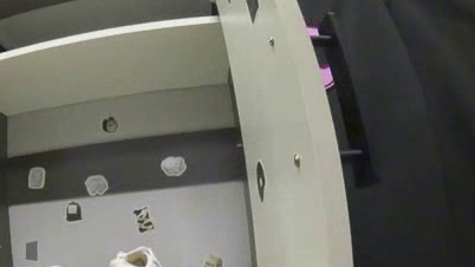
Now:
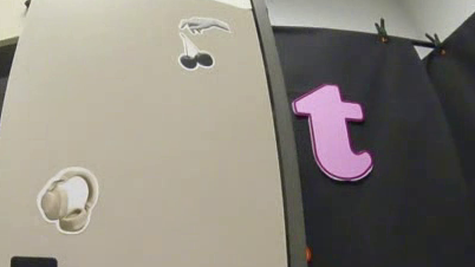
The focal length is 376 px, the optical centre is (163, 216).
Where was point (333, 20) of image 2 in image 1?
out of view
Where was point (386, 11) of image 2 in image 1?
out of view
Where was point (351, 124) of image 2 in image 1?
[316, 48]
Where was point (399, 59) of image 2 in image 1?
out of view
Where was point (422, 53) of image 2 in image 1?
out of view
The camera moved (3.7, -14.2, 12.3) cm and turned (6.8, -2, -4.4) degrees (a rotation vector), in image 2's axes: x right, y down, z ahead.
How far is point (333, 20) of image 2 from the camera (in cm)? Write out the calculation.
Same point in image 1: out of view, so can't triangulate
Depth: about 138.2 cm
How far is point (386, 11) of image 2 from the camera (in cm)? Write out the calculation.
Same point in image 1: out of view, so can't triangulate
Depth: about 140.6 cm
